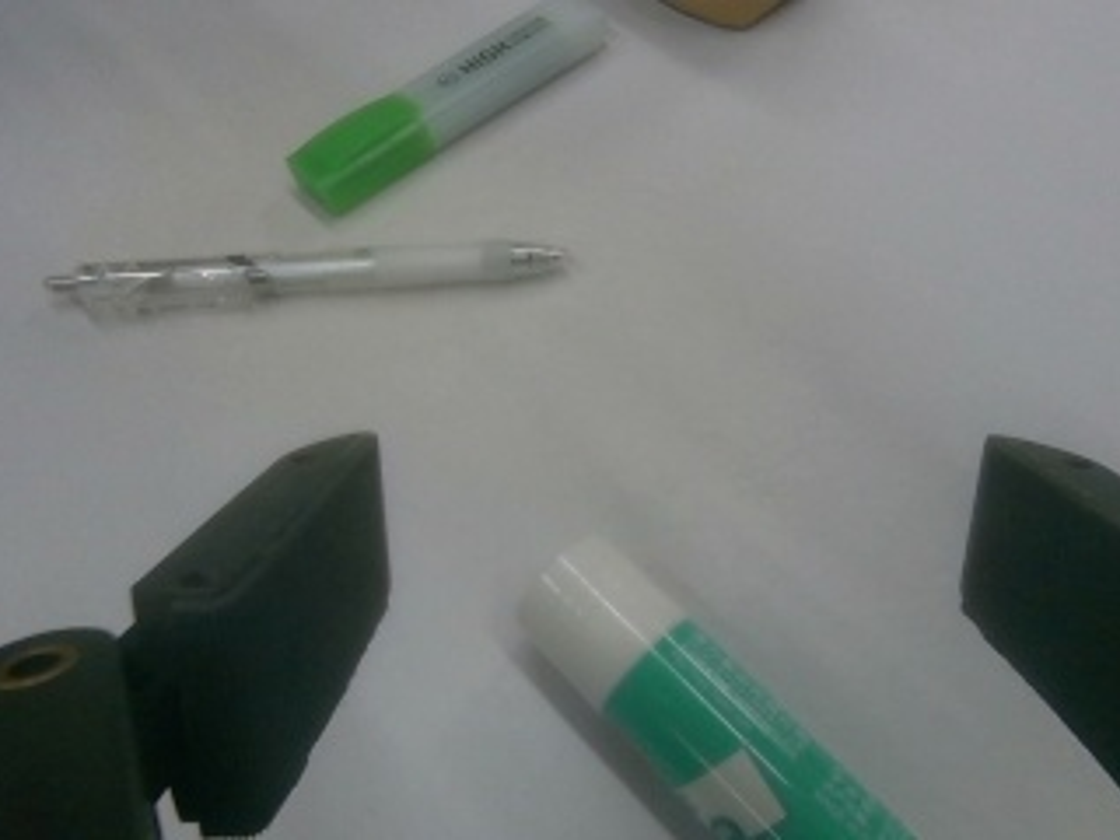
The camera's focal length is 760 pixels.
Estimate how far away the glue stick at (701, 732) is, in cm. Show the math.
Real size ≈ 2.5 cm
Opposite edges: (659, 775), (755, 679)
Size in the image = √((755 − 659)² + (775 − 679)²) = 136 px
Depth = focal length × real size / size in the image = 760 × 2.5 / 136 = 14.0 cm
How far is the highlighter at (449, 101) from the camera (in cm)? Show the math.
Real size ≈ 2.2 cm
Opposite edges: (430, 72), (468, 131)
Size in the image = √((468 − 430)² + (131 − 72)²) = 70 px
Depth = focal length × real size / size in the image = 760 × 2.2 / 70 = 23.9 cm
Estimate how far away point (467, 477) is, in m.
0.189
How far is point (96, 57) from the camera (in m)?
0.281
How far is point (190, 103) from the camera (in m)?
0.266
